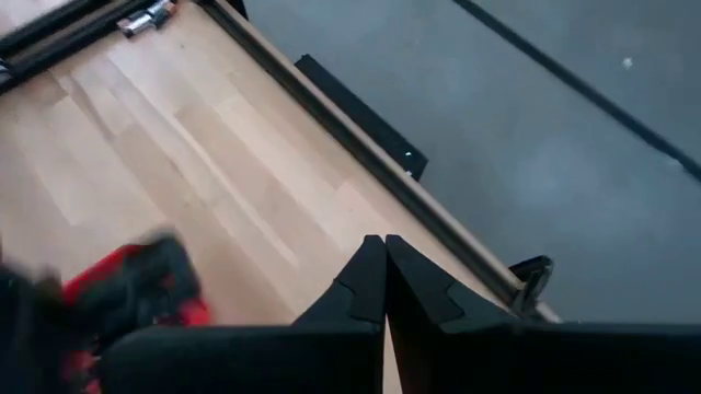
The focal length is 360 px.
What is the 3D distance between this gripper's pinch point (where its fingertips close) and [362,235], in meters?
0.354

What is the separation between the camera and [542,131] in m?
1.516

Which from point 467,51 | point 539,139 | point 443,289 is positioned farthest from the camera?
point 467,51

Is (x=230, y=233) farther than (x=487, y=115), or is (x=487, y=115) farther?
(x=487, y=115)

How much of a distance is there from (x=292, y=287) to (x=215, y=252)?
10.9 centimetres

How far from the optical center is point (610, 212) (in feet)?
4.580

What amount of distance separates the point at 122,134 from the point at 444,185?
116.3cm

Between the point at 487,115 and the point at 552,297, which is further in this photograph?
the point at 487,115

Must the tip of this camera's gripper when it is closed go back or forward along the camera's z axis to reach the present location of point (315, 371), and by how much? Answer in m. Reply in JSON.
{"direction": "back", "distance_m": 0.074}

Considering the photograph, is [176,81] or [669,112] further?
[669,112]

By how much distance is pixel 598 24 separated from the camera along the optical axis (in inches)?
67.94

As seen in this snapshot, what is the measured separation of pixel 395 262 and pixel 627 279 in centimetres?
162.2

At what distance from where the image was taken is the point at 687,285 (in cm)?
130.5

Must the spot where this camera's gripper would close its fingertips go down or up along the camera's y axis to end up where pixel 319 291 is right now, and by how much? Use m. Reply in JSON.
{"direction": "down", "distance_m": 0.101}

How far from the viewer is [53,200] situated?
1.530 ft

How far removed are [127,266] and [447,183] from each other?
1.328 meters

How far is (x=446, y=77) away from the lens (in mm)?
1607

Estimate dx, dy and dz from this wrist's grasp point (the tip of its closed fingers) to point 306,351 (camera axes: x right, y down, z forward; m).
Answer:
(-0.015, -0.003, -0.075)

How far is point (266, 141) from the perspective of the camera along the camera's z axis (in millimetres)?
503

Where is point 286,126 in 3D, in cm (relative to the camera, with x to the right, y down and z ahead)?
(-9.0, -9.8, 51.2)

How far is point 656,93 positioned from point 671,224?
0.624 m

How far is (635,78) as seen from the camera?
161.8 centimetres

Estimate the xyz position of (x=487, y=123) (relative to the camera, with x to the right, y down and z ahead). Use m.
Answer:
(0.599, -0.308, 1.527)

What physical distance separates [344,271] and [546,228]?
4.943 ft

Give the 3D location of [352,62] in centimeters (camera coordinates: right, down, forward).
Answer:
(1.5, -60.1, 162.0)

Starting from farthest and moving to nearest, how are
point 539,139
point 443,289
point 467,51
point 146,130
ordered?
point 467,51, point 539,139, point 146,130, point 443,289

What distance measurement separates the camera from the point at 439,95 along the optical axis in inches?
61.84
